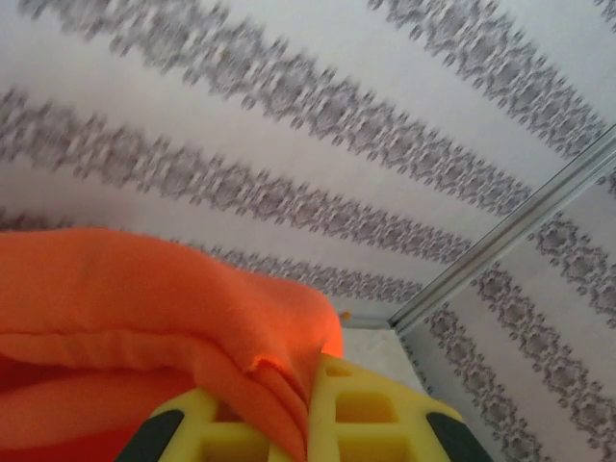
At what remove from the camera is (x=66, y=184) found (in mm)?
374

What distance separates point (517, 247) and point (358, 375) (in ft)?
2.357

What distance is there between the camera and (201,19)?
0.307m

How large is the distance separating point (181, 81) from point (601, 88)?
54.7cm

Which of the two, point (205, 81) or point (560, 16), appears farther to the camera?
point (560, 16)

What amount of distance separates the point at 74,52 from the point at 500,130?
49.9 centimetres

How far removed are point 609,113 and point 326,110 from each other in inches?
17.98

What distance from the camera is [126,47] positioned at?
304 millimetres

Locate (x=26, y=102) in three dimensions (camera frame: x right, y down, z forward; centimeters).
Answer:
(-22.8, -10.9, 31.0)

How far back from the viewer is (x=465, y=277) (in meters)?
0.746

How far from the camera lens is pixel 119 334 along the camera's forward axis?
0.086 meters

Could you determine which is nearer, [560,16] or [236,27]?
[236,27]

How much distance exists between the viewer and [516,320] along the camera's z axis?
26.18 inches

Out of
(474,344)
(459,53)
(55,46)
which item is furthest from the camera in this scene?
(474,344)

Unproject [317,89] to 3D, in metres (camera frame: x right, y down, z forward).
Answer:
(0.016, -0.147, 0.386)

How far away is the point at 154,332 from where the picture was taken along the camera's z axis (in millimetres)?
84

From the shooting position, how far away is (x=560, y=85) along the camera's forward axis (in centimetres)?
48.5

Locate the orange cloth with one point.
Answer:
(165, 319)
